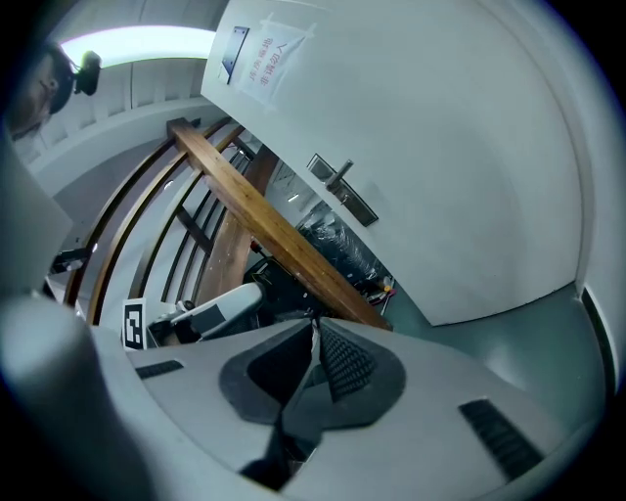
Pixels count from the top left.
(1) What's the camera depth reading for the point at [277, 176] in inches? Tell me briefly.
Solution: About 130.1 in from the camera.
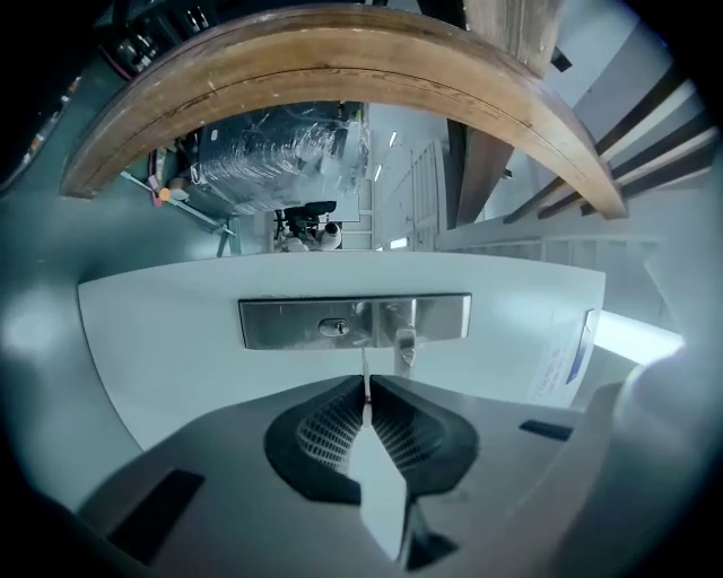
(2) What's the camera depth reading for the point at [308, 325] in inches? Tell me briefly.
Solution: About 8.4 in from the camera.
